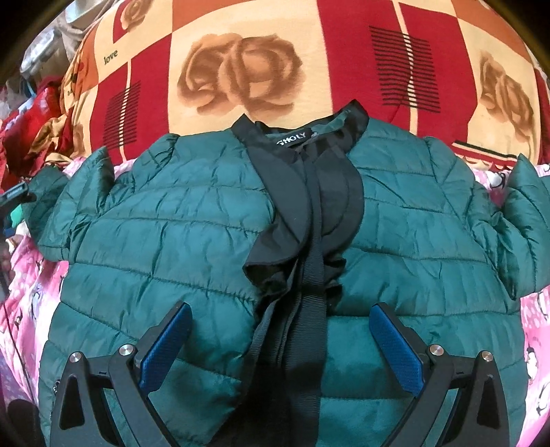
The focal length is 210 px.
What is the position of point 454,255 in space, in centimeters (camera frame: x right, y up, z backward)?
(14.8, -1.0, -13.1)

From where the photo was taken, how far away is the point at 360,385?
0.086 m

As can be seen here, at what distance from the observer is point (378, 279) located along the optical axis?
0.406ft

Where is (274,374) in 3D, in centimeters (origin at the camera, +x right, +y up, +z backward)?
(-0.1, -6.6, -9.2)

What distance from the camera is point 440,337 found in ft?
0.309

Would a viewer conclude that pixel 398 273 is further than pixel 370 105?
No

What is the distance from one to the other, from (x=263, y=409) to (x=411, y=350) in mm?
75

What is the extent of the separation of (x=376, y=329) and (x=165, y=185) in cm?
22.2

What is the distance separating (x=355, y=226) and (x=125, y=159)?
43.5cm

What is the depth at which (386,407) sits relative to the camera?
7.5 centimetres

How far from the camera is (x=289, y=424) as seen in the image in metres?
0.076

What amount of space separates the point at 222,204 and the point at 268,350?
0.394 ft

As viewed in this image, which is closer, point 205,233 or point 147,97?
point 205,233

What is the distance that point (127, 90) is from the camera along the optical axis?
27.1 cm

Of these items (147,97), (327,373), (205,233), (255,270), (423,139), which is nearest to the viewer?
(327,373)

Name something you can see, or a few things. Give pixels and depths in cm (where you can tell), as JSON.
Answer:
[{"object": "dark green quilted jacket", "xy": [179, 241], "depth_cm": 14.7}, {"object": "pink penguin-print blanket", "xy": [24, 292]}]

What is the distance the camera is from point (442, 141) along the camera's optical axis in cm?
21.5

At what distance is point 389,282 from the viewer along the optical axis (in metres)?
0.122
